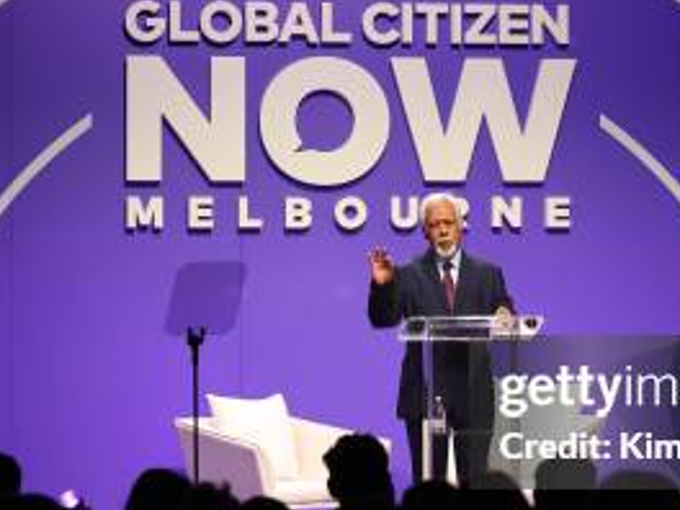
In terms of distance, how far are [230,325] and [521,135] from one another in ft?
5.79

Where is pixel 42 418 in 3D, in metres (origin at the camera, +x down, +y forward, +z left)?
(0.81, 8.76, 1.48)

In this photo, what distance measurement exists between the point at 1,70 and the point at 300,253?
1.76m

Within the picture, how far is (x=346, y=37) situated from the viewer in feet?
29.3

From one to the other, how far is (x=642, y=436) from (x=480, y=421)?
1.49 meters

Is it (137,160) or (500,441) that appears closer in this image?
(500,441)

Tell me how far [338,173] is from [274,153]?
34 cm

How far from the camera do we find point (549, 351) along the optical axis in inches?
215

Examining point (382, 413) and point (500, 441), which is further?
point (382, 413)

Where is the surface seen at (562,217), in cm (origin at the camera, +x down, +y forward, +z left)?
(-19, 900, -113)

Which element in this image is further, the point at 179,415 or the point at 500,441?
the point at 179,415

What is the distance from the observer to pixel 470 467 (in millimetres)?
6512

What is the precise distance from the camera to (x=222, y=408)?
8.41 meters

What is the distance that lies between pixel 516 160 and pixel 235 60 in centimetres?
151

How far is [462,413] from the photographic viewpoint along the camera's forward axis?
723 centimetres

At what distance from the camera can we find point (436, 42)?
8.99m

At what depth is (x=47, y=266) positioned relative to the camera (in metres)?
8.80

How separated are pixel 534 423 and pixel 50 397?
13.0 feet

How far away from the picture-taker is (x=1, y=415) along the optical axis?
8734 millimetres

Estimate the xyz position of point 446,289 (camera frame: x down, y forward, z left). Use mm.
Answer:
(154, 7817, -473)

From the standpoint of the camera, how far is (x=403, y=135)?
29.4 feet
